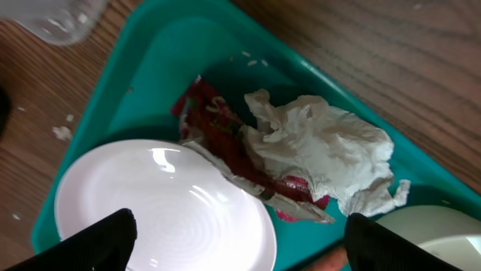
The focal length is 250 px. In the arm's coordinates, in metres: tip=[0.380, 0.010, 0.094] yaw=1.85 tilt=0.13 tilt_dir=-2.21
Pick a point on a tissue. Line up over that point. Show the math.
Tissue: pixel (311, 142)
Where the gripper would land: (247, 160)
Error right in the image ≈ 0.037 m
Error up in the image ≈ 0.013 m
Image right, in the arm's axes = (cos(yaw), sin(yaw)) = (cos(1.85), sin(1.85)) = (-0.276, 0.961)
Image up, in the arm's axes = (-sin(yaw), cos(yaw)) = (-0.961, -0.276)
Move = error right · image right + error up · image up = 0.037 · (-0.276, 0.961) + 0.013 · (-0.961, -0.276) = (-0.023, 0.032) m
Goal = tip + move = (0.380, 0.010) + (-0.023, 0.032) = (0.357, 0.042) m
Distance to move = √((-0.023)² + 0.032²) = 0.039 m
Lined up already (within 0.02 m)? 0.039 ≥ 0.02, so no
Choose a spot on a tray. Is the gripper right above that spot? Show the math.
Tray: pixel (183, 35)
Where the gripper would land: (247, 160)
Error right in the image ≈ -0.045 m
Error up in the image ≈ 0.071 m
Image right, in the arm's axes = (cos(yaw), sin(yaw)) = (cos(1.85), sin(1.85)) = (-0.276, 0.961)
Image up, in the arm's axes = (-sin(yaw), cos(yaw)) = (-0.961, -0.276)
Move = error right · image right + error up · image up = -0.045 · (-0.276, 0.961) + 0.071 · (-0.961, -0.276) = (-0.056, -0.063) m
Goal = tip + move = (0.380, 0.010) + (-0.056, -0.063) = (0.324, -0.053) m
Distance to move = √((-0.056)² + (-0.063)²) = 0.084 m
Lined up (within 0.02 m)? 0.084 ≥ 0.02, so no
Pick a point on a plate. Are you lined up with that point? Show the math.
Plate: pixel (206, 228)
Where the gripper would land: (247, 160)
Error right in the image ≈ -0.036 m
Error up in the image ≈ -0.086 m
Image right, in the arm's axes = (cos(yaw), sin(yaw)) = (cos(1.85), sin(1.85)) = (-0.276, 0.961)
Image up, in the arm's axes = (-sin(yaw), cos(yaw)) = (-0.961, -0.276)
Move = error right · image right + error up · image up = -0.036 · (-0.276, 0.961) + (-0.086) · (-0.961, -0.276) = (0.093, -0.011) m
Goal = tip + move = (0.380, 0.010) + (0.093, -0.011) = (0.473, -0.001) m
Distance to move = √(0.093² + (-0.011)²) = 0.094 m
Lined up (within 0.02 m)? 0.094 ≥ 0.02, so no
